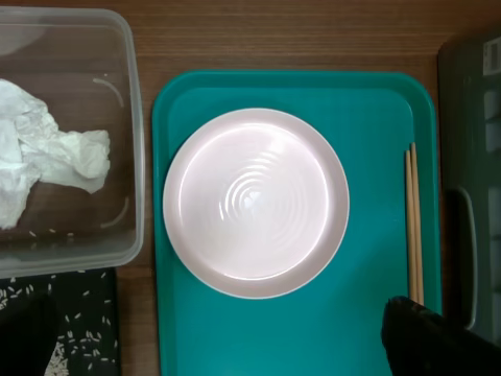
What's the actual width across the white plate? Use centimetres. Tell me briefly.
Somewhere near 18.4cm.
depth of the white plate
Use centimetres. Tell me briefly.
Close to 34.8cm.
